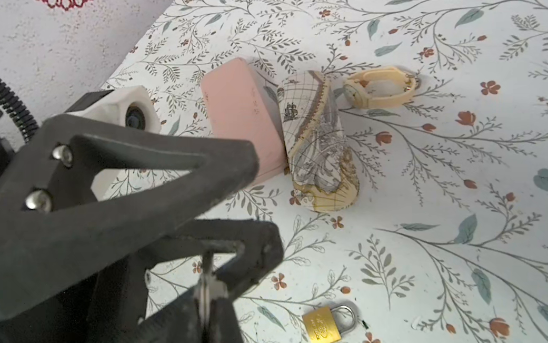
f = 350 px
Depth of the spot at pixel (471, 128) from the viewer?
1. 374 mm
2. 692 mm
Answer: 1. 374 mm
How far is the spot at pixel (317, 50) from where the picture was taken?
1. 247 mm
2. 132 mm
3. 464 mm
Answer: 3. 464 mm
dist the spot at pixel (546, 40) to the spot at pixel (471, 128)?
1. 84 mm
2. 120 mm
Answer: 2. 120 mm
The spot at pixel (525, 272) and the spot at pixel (237, 133): which of them is farther from the lens?
1. the spot at pixel (525, 272)
2. the spot at pixel (237, 133)
Answer: 2. the spot at pixel (237, 133)
Order the spot at pixel (546, 40) and the spot at pixel (366, 272) by distance to the camera: which is closest?
1. the spot at pixel (546, 40)
2. the spot at pixel (366, 272)
Answer: 2. the spot at pixel (366, 272)
